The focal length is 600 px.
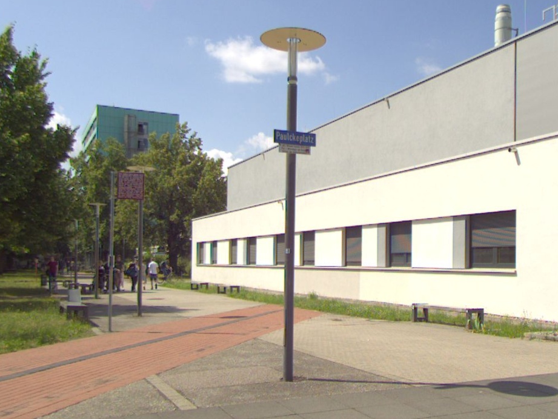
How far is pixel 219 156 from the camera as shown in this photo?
209 ft

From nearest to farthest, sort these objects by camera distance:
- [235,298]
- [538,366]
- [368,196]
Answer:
[538,366], [368,196], [235,298]

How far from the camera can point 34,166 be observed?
63.6 ft

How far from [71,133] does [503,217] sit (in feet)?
45.4

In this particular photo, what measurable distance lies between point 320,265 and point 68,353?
1662 cm

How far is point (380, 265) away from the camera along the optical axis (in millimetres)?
20740

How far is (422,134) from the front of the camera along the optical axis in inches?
881

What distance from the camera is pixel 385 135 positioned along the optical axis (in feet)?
81.2

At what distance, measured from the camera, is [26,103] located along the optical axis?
63.4ft

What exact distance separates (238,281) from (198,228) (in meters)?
9.23

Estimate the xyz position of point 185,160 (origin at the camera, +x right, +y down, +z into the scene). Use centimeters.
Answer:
(-985, -488, 6450)

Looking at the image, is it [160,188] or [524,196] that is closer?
[524,196]

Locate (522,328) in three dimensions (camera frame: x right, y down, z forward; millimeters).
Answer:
(5129, 2390, 12112)

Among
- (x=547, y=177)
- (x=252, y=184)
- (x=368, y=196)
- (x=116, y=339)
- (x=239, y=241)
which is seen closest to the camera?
(x=116, y=339)

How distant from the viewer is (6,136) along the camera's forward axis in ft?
63.5

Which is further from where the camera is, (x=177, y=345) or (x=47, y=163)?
(x=47, y=163)

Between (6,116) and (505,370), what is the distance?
59.8 ft

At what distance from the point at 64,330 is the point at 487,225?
11.1 meters

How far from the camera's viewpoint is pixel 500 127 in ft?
61.1

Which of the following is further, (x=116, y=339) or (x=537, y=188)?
(x=537, y=188)

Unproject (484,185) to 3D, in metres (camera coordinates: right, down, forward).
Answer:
(5.67, -0.64, 16.16)

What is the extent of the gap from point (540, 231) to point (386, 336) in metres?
5.60

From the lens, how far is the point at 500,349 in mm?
9393
